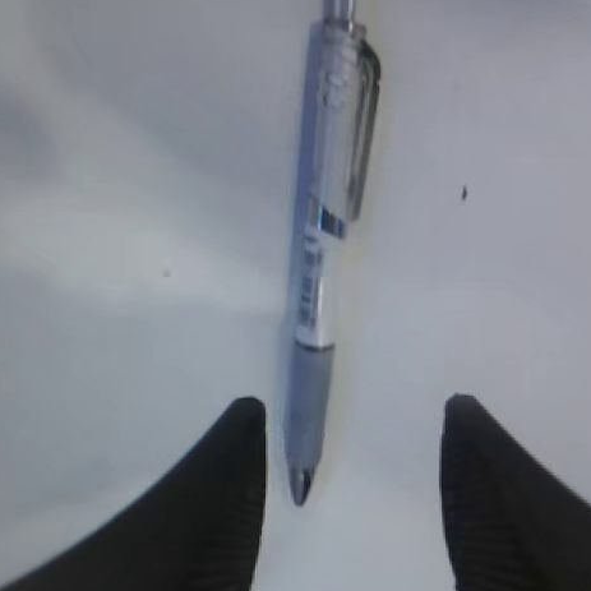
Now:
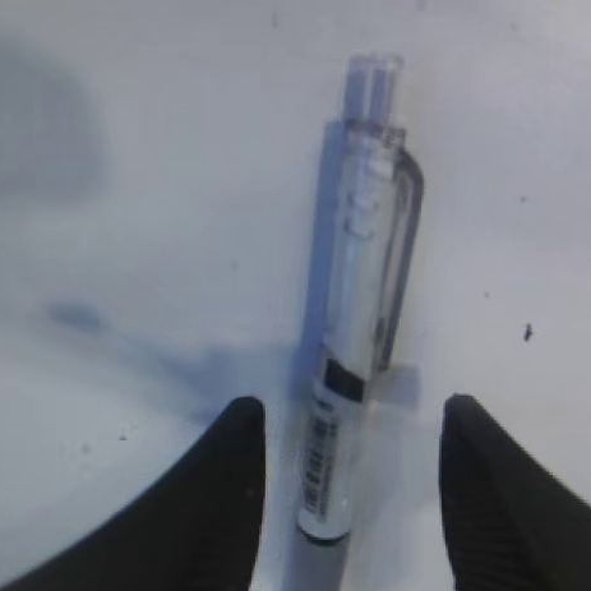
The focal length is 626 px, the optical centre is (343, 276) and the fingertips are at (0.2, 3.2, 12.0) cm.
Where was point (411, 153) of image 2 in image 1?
[370, 45]
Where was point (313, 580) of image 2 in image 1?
[309, 381]
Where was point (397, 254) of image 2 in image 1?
[363, 126]
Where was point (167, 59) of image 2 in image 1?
out of view
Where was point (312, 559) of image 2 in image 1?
[307, 364]
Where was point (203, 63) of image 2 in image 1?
out of view
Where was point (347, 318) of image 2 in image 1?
[327, 171]
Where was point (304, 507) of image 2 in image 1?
[299, 323]
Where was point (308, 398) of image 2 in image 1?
[300, 236]
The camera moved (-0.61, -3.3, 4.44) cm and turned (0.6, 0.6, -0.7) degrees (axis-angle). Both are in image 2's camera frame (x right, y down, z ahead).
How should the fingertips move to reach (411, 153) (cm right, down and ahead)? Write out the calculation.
Same point in image 1: (370, 45)
Lens distortion: small
With the camera's turn undone = (370, 45) rotated by (-0.6, -0.6, 0.7) degrees = (366, 53)
Parallax in y = 53 − 153 = -100 px
Pixels from centre = 53 − 276 = -223 px
Depth = (focal length × move down − pixels from centre × move ahead) ÷ parallax = (626 × (-3.3) − (-223) × 4.44) ÷ (-100) = (-2065.8 − (-990.12)) ÷ (-100) = -1075.68 ÷ (-100) = 10.8 cm
Right of the camera = (x − centre x) × depth ÷ focal length = (411 − 343) × 10.8 ÷ 626 = 1.2 cm
Down from the camera = (y − centre y) × depth ÷ focal length = (153 − 276) × 10.8 ÷ 626 = -2.1 cm
From the fingertips = (right, down, depth) − fingertips = (1.2, -2.1, 10.8) − (0.2, 3.2, 12.0) = (1.0, -5.3, -1.2) cm
Would closing now pinch that exact spot? no
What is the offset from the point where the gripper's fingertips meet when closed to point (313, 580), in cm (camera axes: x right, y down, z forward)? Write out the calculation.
Same point in image 1: (309, 381)
Lens distortion: small
With the camera's turn undone = (309, 381) rotated by (-0.6, -0.6, 0.7) degrees = (301, 387)
Parallax in y = 387 − 580 = -193 px
Pixels from centre = 387 − 276 = 111 px
Depth = (focal length × move down − pixels from centre × move ahead) ÷ parallax = (626 × (-3.3) − 111 × 4.44) ÷ (-193) = (-2065.8 − 492.84) ÷ (-193) = -2558.64 ÷ (-193) = 13.3 cm
Right of the camera = (x − centre x) × depth ÷ focal length = (313 − 343) × 13.3 ÷ 626 = -0.6 cm
Down from the camera = (y − centre y) × depth ÷ focal length = (580 − 276) × 13.3 ÷ 626 = 6.5 cm
From the fingertips = (right, down, depth) − fingertips = (-0.6, 6.5, 13.3) − (0.2, 3.2, 12.0) = (-0.8, 3.3, 1.3) cm
Would closing now pinch that exact spot? no
